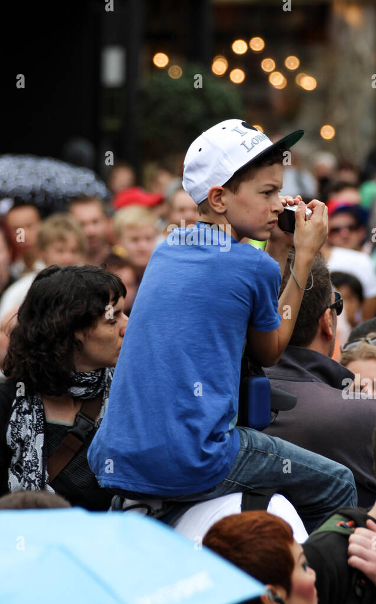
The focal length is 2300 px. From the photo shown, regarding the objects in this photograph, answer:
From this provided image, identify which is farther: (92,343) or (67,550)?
(92,343)

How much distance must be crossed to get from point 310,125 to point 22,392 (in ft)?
113

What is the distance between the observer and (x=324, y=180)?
28299 mm

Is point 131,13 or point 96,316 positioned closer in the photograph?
point 96,316

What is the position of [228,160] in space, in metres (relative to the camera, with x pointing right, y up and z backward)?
(0.11, 0.39, -6.37)

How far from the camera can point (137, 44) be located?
3931cm

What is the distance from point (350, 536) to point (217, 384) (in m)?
0.53

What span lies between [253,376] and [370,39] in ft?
119

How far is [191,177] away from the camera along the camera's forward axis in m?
6.52

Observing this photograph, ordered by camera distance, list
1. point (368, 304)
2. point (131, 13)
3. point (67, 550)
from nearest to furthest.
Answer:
point (67, 550) → point (368, 304) → point (131, 13)

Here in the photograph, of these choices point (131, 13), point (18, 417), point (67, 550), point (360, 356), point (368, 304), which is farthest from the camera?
point (131, 13)

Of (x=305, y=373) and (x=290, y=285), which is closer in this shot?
(x=290, y=285)

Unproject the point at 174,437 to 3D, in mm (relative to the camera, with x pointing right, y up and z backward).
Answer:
(-34, -351, -5964)

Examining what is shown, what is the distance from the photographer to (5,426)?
7.14 m

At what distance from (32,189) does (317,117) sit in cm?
2198

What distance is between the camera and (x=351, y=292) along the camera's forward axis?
13.4 metres

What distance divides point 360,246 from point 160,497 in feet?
39.2

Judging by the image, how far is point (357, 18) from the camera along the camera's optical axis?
42217 millimetres

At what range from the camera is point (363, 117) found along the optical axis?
139 ft

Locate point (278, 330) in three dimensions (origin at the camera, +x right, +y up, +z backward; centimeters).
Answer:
(25, -8, -642)

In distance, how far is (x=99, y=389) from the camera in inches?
294

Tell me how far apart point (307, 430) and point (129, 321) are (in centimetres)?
120

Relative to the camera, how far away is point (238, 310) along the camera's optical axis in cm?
614
